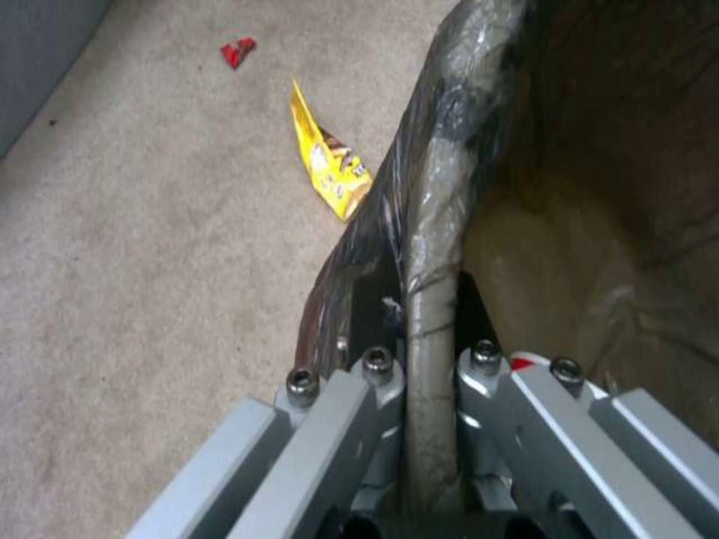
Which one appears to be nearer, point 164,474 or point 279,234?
point 164,474

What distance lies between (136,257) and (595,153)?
0.50 metres

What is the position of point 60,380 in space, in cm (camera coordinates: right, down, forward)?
(-32.5, 8.8, 39.2)

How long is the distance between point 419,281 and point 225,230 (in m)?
0.44

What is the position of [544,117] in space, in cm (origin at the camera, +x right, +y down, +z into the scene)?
(9.1, -5.7, 18.0)

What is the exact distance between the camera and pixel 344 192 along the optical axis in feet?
1.59

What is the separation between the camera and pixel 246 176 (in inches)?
21.11

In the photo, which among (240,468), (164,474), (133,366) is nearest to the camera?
(240,468)

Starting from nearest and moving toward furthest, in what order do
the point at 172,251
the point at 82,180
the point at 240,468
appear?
the point at 240,468 < the point at 172,251 < the point at 82,180

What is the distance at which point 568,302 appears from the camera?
0.704ft

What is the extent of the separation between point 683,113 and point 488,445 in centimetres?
15.3

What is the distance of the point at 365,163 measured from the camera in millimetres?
546

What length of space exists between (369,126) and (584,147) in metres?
0.43

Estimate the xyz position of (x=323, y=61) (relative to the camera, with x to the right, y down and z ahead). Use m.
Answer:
(-0.067, -0.290, 0.672)

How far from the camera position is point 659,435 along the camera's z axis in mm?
70

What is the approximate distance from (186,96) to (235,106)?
0.302ft

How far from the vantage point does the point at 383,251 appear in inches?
5.56

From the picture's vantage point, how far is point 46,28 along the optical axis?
596 millimetres

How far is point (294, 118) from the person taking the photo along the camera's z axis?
549 mm

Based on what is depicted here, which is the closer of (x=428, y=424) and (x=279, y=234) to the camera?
(x=428, y=424)

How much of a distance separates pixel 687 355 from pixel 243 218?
459 mm

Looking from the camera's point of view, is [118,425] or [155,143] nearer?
[118,425]

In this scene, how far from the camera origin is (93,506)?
13.22 inches
